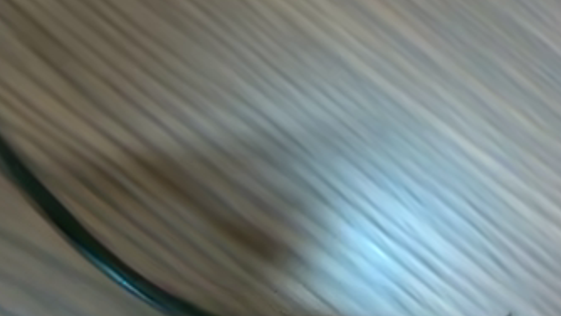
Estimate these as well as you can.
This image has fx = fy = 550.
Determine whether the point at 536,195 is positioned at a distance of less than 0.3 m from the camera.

Yes.

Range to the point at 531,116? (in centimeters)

16.8 cm.

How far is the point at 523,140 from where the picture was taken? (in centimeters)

16.8 cm.

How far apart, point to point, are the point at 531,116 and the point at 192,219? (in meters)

0.105 m.

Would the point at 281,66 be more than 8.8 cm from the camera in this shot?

Yes.

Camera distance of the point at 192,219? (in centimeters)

15.0 cm.

